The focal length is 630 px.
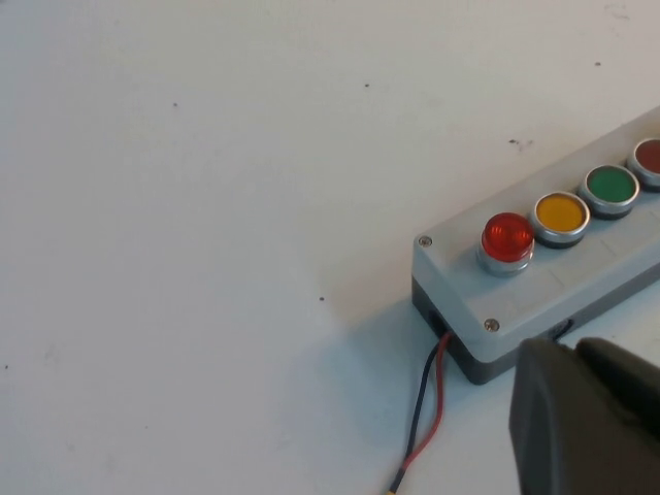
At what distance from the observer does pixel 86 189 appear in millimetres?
512

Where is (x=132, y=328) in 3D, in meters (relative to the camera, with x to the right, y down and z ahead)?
(-0.137, 0.051, 0.431)

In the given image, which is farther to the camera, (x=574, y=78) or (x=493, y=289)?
(x=574, y=78)

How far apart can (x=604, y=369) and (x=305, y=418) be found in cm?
29.3

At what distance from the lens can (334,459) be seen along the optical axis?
1.183 feet

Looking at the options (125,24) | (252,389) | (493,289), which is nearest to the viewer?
(493,289)

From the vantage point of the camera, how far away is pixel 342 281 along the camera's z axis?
1.392ft

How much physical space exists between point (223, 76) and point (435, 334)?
1.022 feet

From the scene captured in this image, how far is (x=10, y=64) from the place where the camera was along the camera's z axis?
62.1 cm

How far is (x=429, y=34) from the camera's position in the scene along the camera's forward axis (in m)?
0.542

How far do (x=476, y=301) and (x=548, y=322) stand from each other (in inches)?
1.43

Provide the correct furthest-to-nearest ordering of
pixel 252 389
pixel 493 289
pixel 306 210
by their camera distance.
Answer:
pixel 306 210 → pixel 252 389 → pixel 493 289

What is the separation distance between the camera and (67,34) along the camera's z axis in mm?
632

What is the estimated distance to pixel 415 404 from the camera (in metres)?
0.370

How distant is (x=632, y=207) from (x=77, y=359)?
1.158ft

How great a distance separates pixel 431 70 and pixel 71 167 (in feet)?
1.016

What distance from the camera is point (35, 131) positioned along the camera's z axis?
56.1cm

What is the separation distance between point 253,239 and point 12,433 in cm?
19.9

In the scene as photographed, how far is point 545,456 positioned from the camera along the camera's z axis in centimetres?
9.6

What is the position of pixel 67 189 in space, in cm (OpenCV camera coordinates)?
(-21.6, -5.3, 51.5)

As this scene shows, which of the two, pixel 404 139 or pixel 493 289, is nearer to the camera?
pixel 493 289

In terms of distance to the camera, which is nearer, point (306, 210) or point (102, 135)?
point (306, 210)

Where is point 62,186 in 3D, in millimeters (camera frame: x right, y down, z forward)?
(-221, -55, 518)
